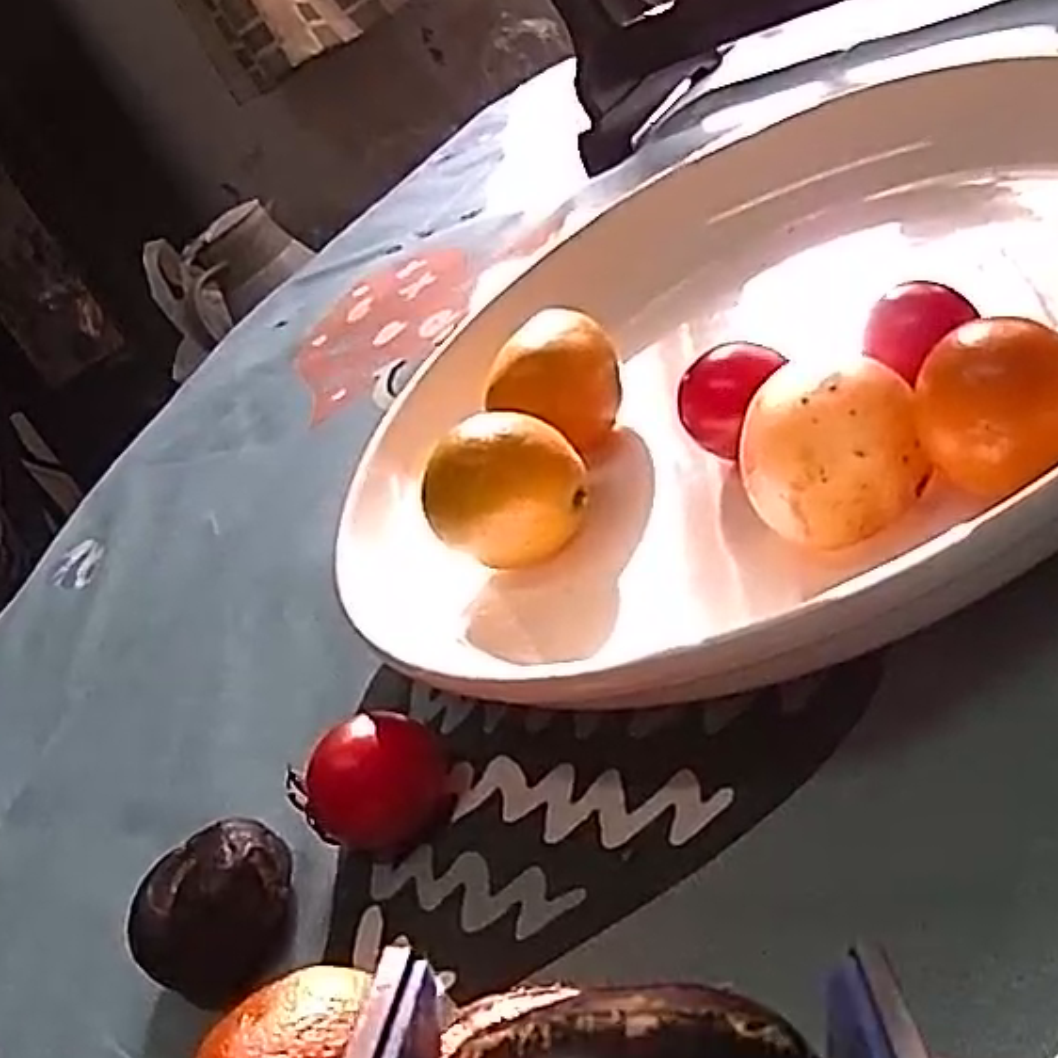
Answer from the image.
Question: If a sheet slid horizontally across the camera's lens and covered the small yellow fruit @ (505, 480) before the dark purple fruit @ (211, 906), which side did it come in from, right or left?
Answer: right

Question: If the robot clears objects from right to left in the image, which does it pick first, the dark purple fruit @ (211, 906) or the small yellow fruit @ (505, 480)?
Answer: the small yellow fruit

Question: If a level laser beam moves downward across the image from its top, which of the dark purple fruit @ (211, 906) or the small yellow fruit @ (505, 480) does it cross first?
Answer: the small yellow fruit

